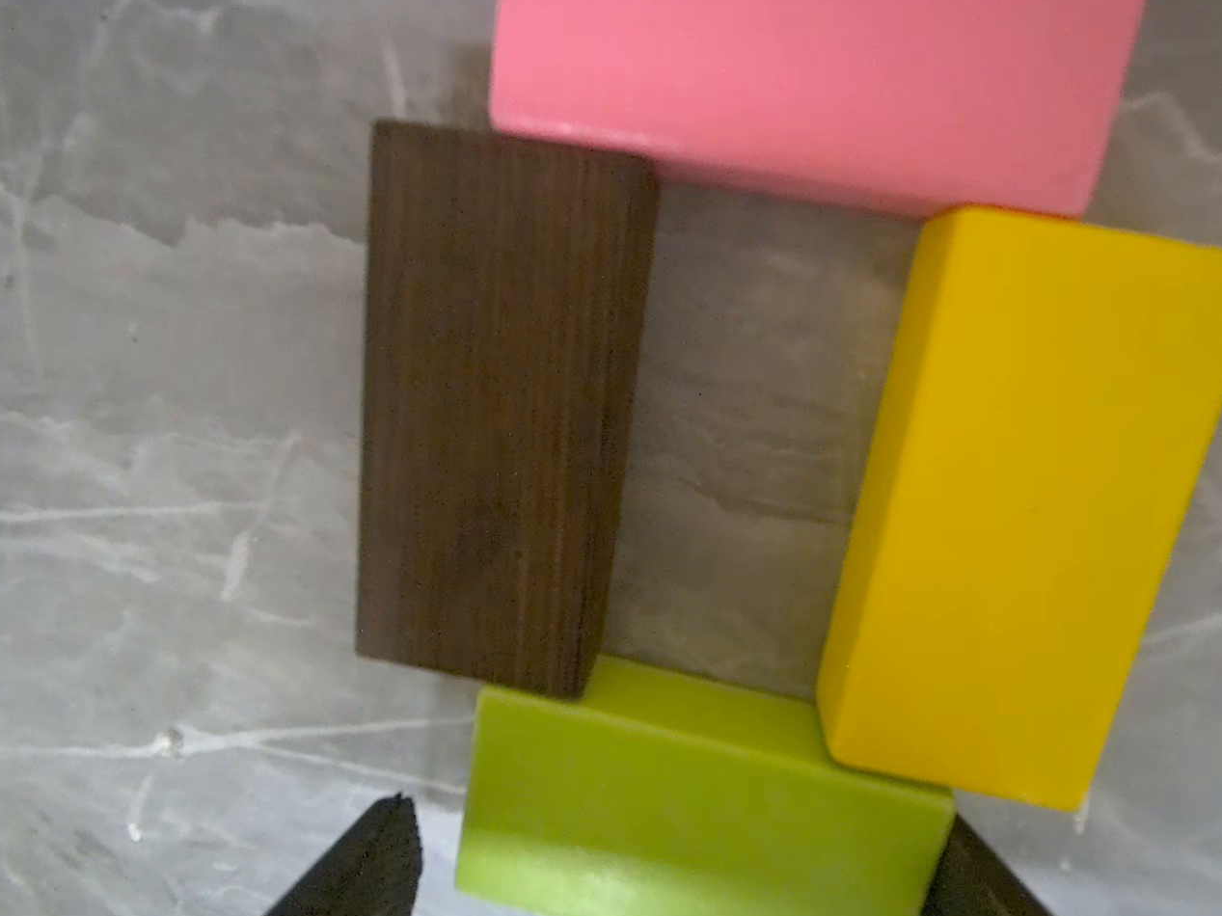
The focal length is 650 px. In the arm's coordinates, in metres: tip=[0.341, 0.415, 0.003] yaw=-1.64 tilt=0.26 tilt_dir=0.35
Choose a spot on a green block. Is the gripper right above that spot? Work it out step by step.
Green block: pixel (692, 845)
Spot straight below the gripper: (649, 834)
Offset right in the picture ≈ 0.006 m
Offset up in the picture ≈ 0.012 m
Picture right, in the arm's axes = (cos(yaw), sin(yaw)) = (cos(-1.64), sin(-1.64)) = (-0.069, -0.998)
Picture up, in the arm's axes = (-sin(yaw), cos(yaw)) = (0.998, -0.069)
Move = offset right × picture right + offset up × picture up = 0.006 × (-0.069, -0.998) + 0.012 × (0.998, -0.069) = (0.012, -0.007) m
Goal = tip + move = (0.341, 0.415) + (0.012, -0.007) = (0.353, 0.408) m
Length of the move = √(0.012² + (-0.007)²) = 0.014 m
Lined up (within 0.02 m)? 0.014 < 0.02, so yes
